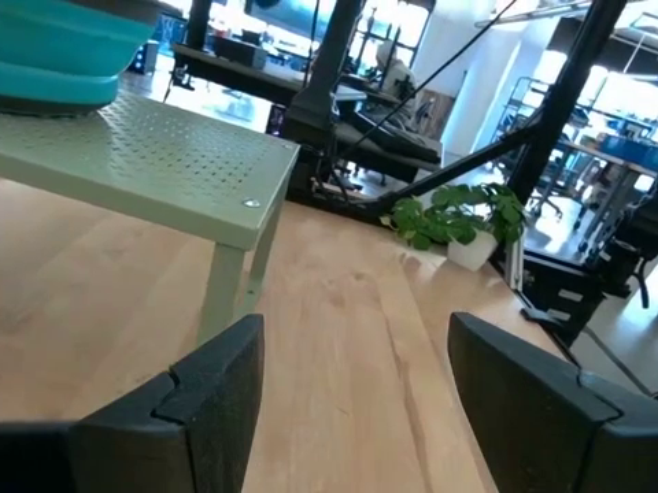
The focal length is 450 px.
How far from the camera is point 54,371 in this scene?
281mm

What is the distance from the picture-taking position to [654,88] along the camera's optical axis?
4.252 m

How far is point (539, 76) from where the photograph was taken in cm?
442.6

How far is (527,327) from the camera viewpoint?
57.8 cm

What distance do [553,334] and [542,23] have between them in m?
4.622

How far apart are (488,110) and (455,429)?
4730 millimetres

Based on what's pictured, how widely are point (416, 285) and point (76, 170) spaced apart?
461mm

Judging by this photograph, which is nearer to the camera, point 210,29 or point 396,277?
point 396,277

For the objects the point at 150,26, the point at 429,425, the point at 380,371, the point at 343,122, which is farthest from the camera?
the point at 343,122

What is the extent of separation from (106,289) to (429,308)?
0.355 meters

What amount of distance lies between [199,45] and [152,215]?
122.7 cm

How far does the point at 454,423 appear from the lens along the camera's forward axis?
35.9cm

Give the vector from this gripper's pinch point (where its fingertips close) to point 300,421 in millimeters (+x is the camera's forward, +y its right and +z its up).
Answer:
(201, -26, -103)

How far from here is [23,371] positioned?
273 millimetres

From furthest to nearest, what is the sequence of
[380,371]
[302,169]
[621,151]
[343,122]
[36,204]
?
[621,151]
[343,122]
[302,169]
[36,204]
[380,371]

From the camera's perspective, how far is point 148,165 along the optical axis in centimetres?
23.3

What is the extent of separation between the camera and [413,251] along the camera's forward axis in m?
0.699

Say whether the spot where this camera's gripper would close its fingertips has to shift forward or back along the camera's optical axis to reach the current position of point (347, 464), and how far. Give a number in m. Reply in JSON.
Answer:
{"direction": "forward", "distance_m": 0.180}

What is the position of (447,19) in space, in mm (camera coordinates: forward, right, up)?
(4353, 1148, 2205)

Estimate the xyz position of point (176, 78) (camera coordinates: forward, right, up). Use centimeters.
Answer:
(125.7, -43.9, 48.1)

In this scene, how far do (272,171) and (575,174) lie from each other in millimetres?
4382

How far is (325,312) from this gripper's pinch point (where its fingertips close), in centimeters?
34.9

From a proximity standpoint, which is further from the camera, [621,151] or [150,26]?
[621,151]

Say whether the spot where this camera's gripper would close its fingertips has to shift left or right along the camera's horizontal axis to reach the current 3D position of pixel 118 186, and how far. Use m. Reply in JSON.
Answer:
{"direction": "left", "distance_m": 0.101}

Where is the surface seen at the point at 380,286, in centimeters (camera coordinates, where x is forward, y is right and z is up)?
(55.0, 6.3, -5.0)

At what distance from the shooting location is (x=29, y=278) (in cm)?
35.6

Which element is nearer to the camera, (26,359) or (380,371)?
(26,359)
